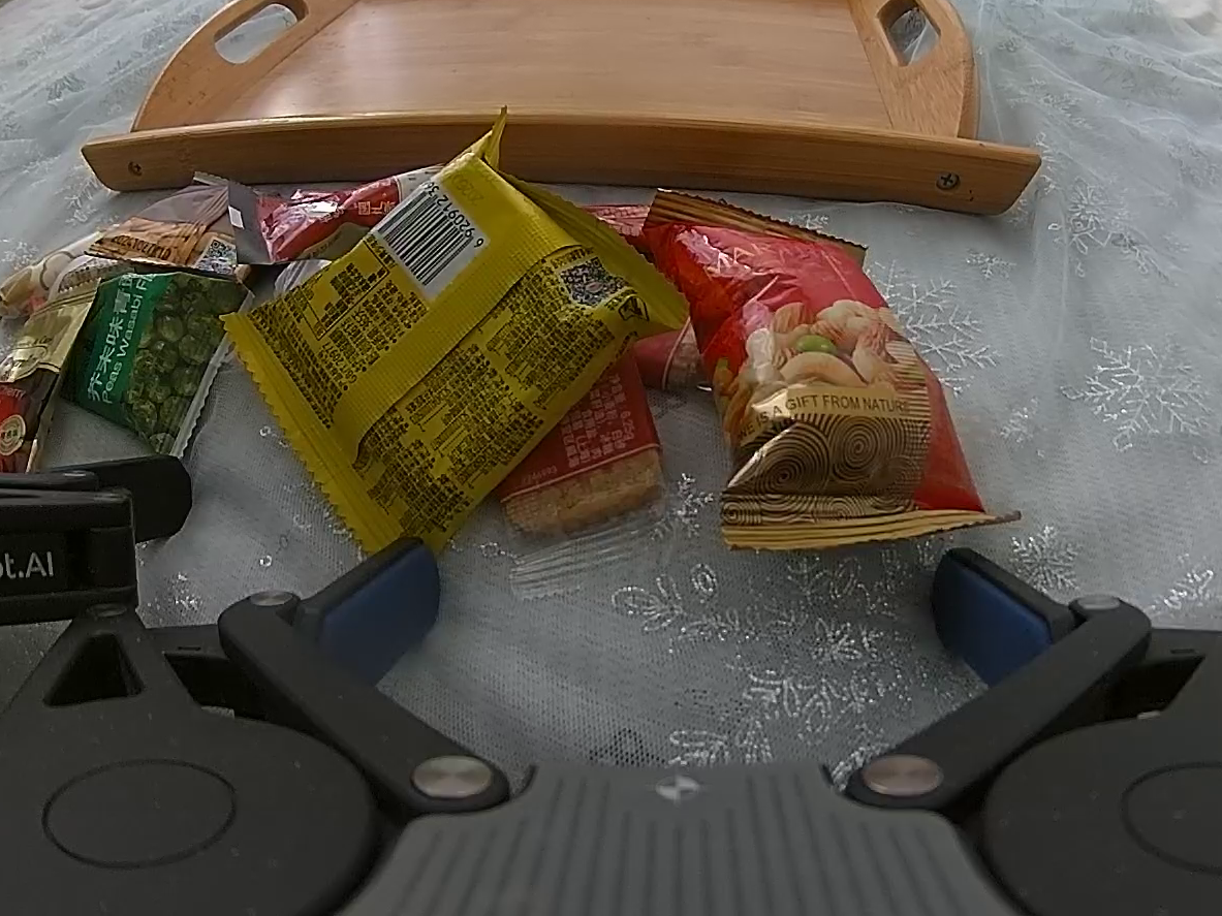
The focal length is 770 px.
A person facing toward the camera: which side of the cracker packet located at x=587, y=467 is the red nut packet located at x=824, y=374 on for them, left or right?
left
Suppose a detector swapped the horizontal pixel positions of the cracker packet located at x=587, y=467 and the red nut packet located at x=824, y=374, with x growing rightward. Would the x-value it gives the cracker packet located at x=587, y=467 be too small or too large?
too large
